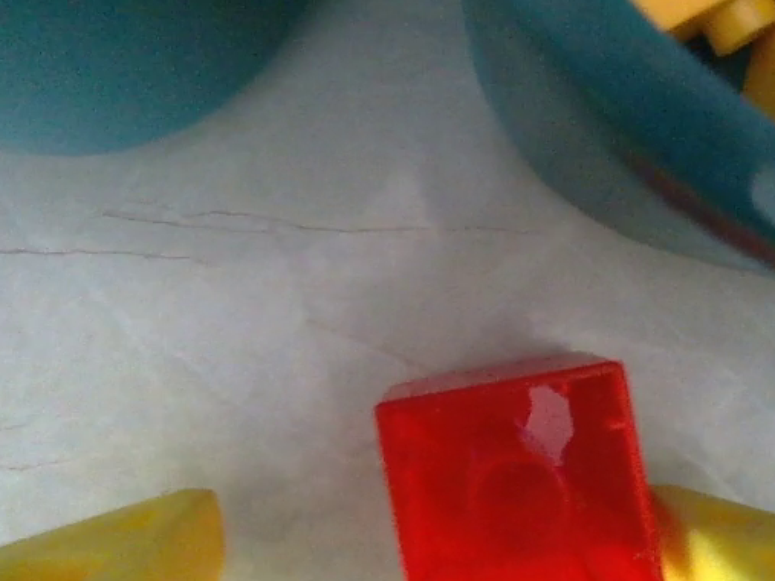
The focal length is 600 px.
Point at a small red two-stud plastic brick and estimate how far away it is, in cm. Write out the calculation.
Position in the image: (525, 523)
Edge pixels: (396, 520), (643, 479)
Size in the image = √((643 - 396)² + (520 - 479)²) = 250 px
Actual size ≈ 3.2 cm
Distance = focal length × actual size / size in the image = 600 × 3.2 / 250 = 7.7 cm
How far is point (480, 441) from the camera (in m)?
0.077
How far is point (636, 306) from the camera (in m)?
0.097
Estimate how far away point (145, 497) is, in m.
0.100
